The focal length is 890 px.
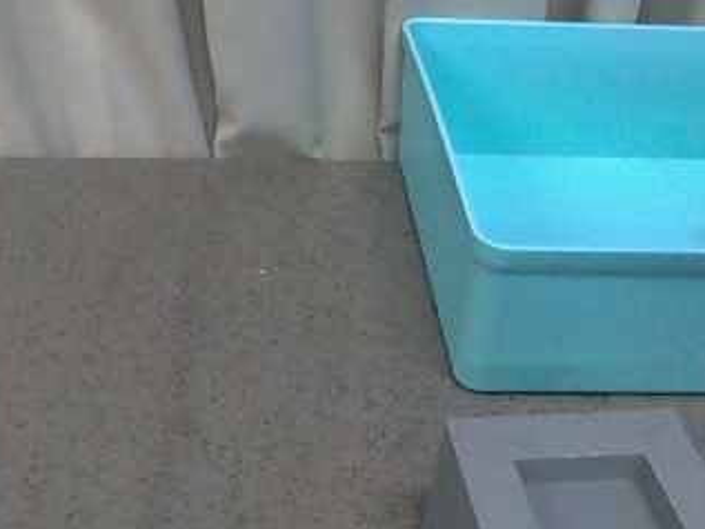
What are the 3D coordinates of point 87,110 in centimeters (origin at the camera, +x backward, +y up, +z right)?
(-59.0, 10.6, -18.2)

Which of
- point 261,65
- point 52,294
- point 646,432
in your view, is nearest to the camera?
point 646,432

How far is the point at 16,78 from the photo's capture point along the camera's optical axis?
568mm

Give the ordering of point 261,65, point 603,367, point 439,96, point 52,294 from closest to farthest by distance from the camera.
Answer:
point 603,367 → point 52,294 → point 261,65 → point 439,96

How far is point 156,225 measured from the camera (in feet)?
1.816

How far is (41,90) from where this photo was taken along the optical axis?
1.899 feet

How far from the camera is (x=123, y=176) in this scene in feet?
1.947

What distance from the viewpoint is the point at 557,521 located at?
333 millimetres

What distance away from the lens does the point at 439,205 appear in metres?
0.477

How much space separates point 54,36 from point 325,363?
0.284 meters

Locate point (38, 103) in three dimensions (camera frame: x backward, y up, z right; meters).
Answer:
(-0.584, 0.110, -0.215)

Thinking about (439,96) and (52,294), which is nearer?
(52,294)

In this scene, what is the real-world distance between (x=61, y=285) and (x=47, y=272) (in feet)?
0.050

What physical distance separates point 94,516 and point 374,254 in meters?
0.236

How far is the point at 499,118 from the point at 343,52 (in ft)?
0.392

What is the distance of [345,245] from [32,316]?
19.2 cm

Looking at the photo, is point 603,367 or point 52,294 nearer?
point 603,367

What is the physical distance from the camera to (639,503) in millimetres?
343

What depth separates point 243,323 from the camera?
1.608ft

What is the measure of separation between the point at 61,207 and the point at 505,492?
1.170 feet

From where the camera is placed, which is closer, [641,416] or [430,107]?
[641,416]

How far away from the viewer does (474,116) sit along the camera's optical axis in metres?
0.622

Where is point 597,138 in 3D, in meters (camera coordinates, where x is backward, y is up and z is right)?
(-0.646, 0.090, 0.172)
